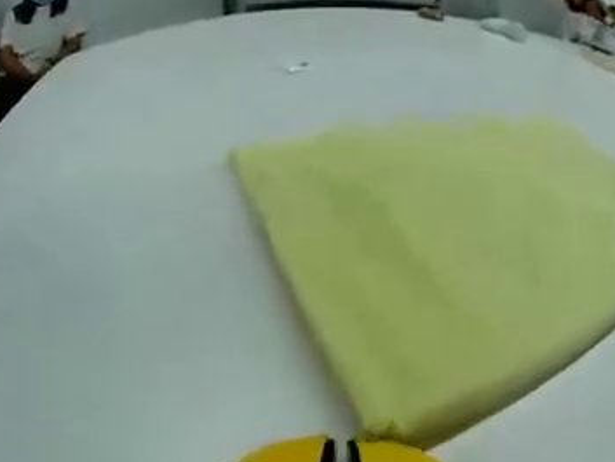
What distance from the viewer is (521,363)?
0.131m

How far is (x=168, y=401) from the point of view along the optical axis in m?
0.134

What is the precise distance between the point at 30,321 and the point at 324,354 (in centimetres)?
16.8

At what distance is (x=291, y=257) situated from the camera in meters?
0.188

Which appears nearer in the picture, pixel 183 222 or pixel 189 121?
pixel 183 222

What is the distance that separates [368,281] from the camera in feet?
0.550

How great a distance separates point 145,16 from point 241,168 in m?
2.448

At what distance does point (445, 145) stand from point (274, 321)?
204 mm

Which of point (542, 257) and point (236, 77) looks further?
point (236, 77)

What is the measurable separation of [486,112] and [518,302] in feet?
0.892

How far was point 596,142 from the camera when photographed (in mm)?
336

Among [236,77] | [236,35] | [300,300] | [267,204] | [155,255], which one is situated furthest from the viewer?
[236,35]

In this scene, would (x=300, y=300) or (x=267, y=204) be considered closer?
(x=300, y=300)

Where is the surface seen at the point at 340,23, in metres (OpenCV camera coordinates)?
(0.060, -0.452, 0.711)

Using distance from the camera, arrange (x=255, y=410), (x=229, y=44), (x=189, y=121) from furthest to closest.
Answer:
(x=229, y=44) → (x=189, y=121) → (x=255, y=410)

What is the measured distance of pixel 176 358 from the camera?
0.150m

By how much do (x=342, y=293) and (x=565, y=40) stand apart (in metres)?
1.754

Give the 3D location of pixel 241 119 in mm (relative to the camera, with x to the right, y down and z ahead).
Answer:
(-61, -102, 325)

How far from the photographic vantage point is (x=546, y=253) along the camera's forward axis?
0.596ft

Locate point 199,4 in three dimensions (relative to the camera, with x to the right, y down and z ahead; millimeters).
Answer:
(-751, -1526, 2070)

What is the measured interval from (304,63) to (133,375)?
0.426m

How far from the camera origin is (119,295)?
0.579ft

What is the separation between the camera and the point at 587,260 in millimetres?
178
